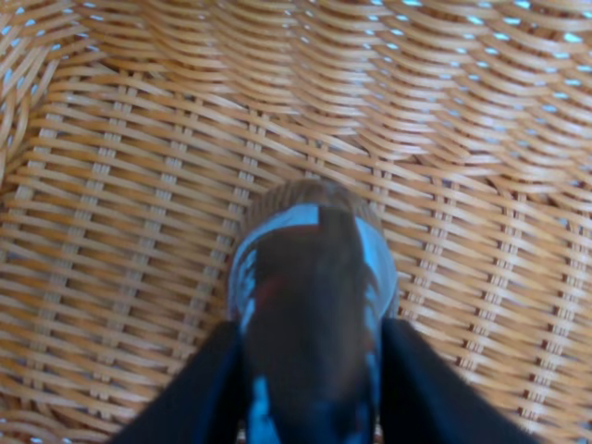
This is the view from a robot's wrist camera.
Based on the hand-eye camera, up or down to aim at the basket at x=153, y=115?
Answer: The answer is up.
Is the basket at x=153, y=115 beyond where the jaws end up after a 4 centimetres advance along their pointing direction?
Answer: Yes
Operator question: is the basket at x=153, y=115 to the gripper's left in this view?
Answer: Yes
